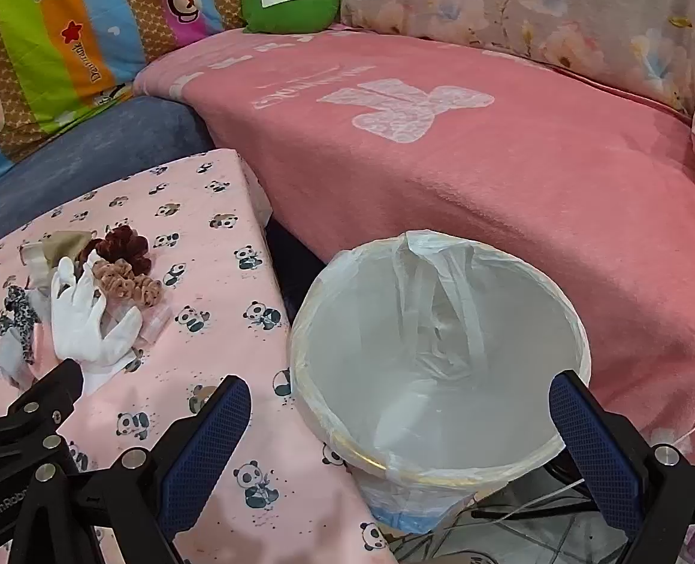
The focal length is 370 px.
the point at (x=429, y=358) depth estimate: 48.4cm.
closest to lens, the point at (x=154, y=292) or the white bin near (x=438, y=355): The point at (x=154, y=292).
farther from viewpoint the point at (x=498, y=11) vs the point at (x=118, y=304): The point at (x=498, y=11).
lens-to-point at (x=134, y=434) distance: 25.0cm.
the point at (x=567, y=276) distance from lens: 33.2cm.
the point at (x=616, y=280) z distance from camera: 29.6cm.
